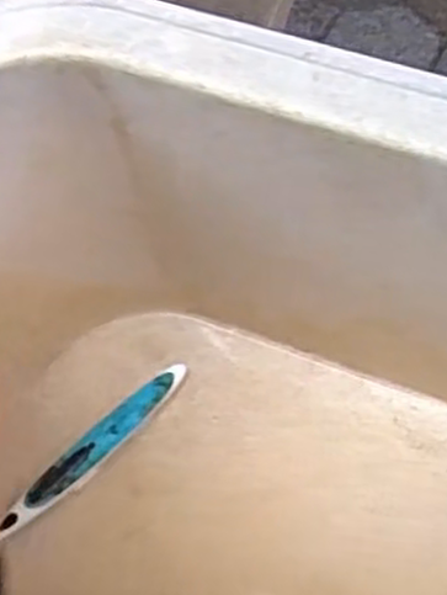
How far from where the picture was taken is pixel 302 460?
0.510m

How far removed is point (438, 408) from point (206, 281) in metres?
0.147

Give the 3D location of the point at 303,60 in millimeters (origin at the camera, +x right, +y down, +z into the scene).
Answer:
(33, -99, 381)

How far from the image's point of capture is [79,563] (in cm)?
50.2

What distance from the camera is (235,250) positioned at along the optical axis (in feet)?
1.560

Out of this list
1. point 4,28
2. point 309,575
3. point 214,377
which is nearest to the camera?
point 4,28

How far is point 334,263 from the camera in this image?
1.451ft

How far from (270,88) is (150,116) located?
62mm

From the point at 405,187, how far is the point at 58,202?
0.630ft

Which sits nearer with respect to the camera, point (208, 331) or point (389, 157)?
point (389, 157)

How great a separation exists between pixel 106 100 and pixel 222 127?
0.057 meters

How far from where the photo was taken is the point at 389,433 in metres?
0.507

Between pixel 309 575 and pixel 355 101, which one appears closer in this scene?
pixel 355 101

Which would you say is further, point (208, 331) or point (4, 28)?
point (208, 331)

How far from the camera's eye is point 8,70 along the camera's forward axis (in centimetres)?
40.4

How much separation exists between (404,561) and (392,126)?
240 mm

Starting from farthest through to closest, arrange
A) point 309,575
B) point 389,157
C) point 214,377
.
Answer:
point 214,377 → point 309,575 → point 389,157

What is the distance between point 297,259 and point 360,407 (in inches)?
4.26

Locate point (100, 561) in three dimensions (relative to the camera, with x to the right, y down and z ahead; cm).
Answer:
(-6.2, 13.5, 50.2)

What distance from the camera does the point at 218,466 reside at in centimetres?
51.8

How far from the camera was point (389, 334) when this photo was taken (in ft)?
1.579

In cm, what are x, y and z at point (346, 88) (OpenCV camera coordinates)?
(5.0, -8.5, 36.7)

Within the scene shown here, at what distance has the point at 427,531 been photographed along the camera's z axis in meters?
0.484
